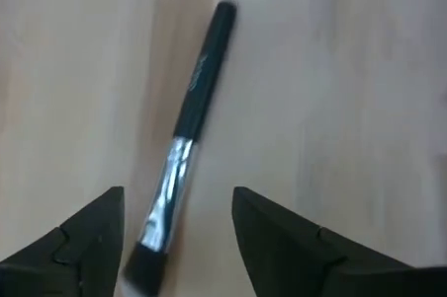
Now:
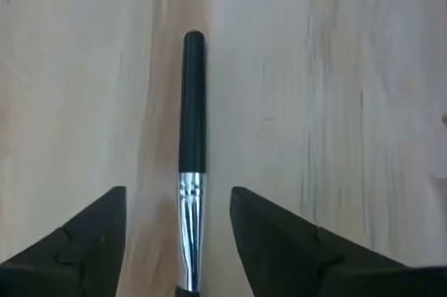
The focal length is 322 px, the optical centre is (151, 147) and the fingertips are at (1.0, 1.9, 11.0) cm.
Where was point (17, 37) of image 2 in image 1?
[16, 4]
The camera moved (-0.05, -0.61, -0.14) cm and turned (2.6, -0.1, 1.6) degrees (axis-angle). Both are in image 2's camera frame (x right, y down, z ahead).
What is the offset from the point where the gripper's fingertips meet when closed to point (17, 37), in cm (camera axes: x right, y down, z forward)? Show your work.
Same point in image 1: (16, 4)
Lens distortion: small
Without the rotation = (16, 4) rotated by (-2.6, 0.1, -1.6) degrees = (15, 25)
Disparity in y = 25 - 37 = -12 px
Pixels from centre = 25 - 147 = -122 px
Depth = (focal length * move down - pixels from centre * move ahead) / disparity = (322 * (-0.61) - (-122) * (-0.14)) / (-12) = (-196.42 - 17.08) / (-12) = -213.5 / (-12) = 17.8 cm
Right of the camera: about -7.5 cm
Down from the camera: about -6.2 cm
Offset = (right, down, depth) - fingertips = (-7.5, -6.2, 17.8) - (1.0, 1.9, 11.0) = (-8.5, -8.1, 6.8) cm
Between the fingers? no
